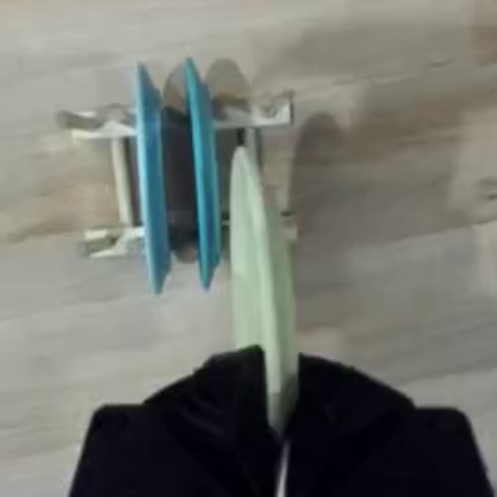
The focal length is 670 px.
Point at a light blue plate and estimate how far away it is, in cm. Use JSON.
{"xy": [149, 109], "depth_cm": 29.9}
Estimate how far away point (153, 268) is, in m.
0.320
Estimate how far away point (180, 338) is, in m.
0.426
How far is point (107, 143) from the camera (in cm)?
40.1
